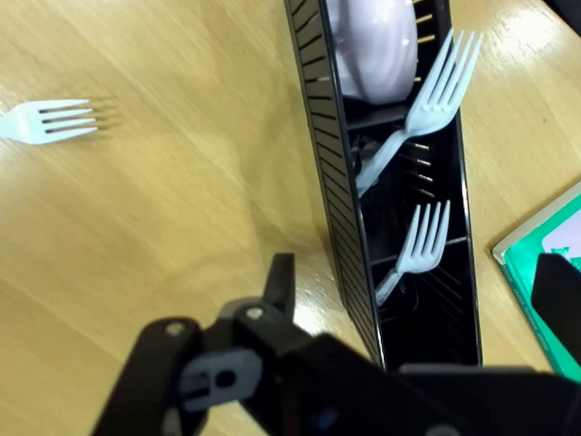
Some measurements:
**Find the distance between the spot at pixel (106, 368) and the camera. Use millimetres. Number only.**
327

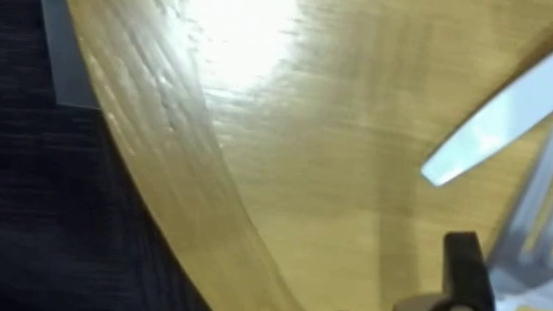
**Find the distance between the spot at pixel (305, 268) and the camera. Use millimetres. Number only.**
231

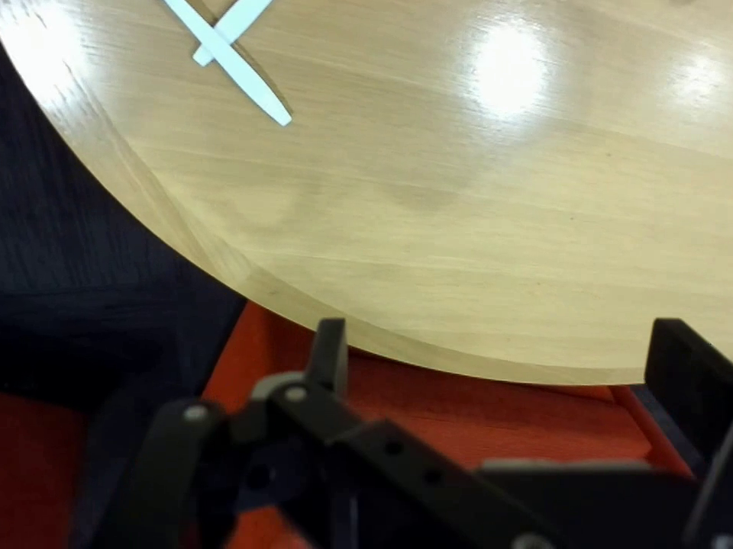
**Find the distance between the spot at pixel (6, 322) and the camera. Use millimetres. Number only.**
1062

